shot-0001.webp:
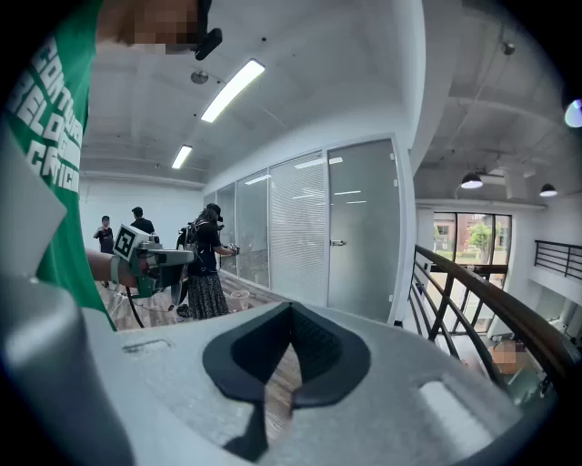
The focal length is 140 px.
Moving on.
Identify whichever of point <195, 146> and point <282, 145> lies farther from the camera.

point <195, 146>

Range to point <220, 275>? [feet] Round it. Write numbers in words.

ten feet

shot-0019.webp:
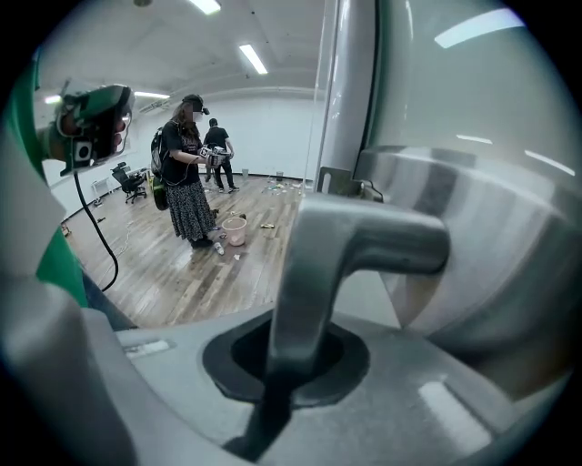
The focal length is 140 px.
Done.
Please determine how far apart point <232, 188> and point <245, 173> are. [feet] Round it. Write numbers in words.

four feet

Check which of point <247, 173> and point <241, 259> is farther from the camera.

point <247, 173>

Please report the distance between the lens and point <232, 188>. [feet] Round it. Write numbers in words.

nine feet

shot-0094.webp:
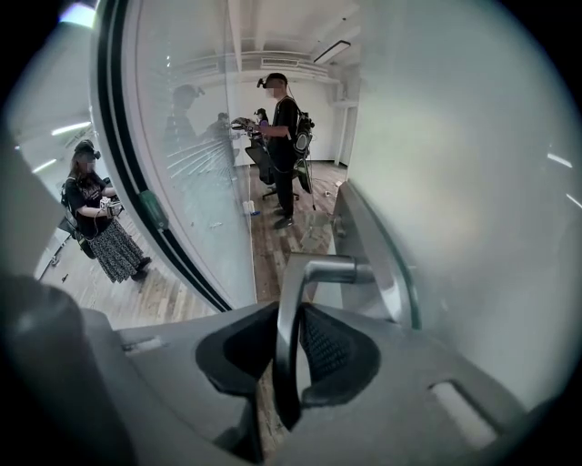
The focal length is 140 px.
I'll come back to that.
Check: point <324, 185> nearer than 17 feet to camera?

yes

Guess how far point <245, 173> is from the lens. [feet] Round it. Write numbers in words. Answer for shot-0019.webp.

twelve feet

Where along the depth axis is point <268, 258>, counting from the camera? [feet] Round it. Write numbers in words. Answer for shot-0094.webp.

five feet

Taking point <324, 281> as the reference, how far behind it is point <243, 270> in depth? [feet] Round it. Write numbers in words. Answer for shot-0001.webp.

three feet

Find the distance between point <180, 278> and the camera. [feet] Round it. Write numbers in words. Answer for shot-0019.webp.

three feet

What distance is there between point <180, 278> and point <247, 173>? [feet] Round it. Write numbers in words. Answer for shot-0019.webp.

twelve feet

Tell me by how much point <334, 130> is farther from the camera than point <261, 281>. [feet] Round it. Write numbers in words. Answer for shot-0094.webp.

nine feet

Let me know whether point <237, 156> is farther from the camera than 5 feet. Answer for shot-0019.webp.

yes

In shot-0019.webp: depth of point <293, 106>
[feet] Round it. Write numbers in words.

ten feet

